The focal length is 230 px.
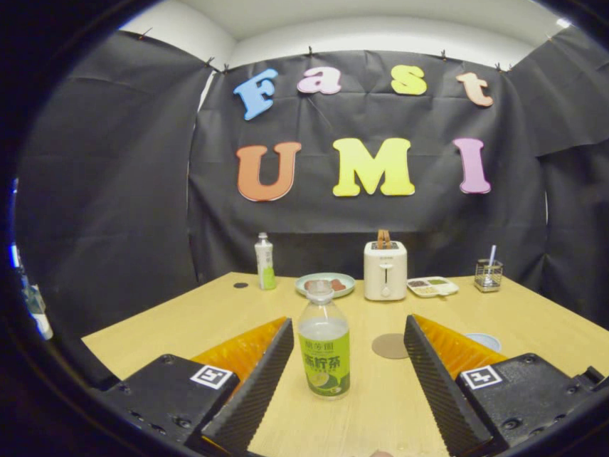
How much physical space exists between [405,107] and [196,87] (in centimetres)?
116.3

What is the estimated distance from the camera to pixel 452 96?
2.606 feet

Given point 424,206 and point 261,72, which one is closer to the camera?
point 424,206

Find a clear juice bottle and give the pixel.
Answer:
(324, 346)

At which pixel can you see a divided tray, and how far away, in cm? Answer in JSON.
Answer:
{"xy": [432, 286], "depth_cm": 62.9}

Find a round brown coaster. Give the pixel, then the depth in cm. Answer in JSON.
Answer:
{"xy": [389, 346], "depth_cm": 35.6}

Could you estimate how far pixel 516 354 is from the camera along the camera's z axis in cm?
19.7

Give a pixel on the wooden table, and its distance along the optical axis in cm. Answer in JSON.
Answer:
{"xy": [190, 317], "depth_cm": 49.5}

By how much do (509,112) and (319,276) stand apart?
138.9 centimetres

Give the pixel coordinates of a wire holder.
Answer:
[488,275]

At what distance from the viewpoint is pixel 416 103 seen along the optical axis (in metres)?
0.85

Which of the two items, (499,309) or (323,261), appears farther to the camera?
(323,261)

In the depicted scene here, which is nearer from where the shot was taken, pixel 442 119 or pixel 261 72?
pixel 442 119

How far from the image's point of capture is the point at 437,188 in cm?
82.7

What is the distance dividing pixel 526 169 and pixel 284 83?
1.36 metres

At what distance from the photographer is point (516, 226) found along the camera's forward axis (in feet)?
2.34

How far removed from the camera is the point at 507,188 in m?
0.73

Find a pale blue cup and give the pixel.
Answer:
(485, 339)

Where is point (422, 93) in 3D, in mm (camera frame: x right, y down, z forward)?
(543, -795, 845)

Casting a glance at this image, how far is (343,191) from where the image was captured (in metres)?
0.94

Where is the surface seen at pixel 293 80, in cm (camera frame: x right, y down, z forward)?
(-11.4, -90.2, 98.5)

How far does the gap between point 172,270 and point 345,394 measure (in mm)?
954

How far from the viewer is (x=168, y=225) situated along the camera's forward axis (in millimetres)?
917
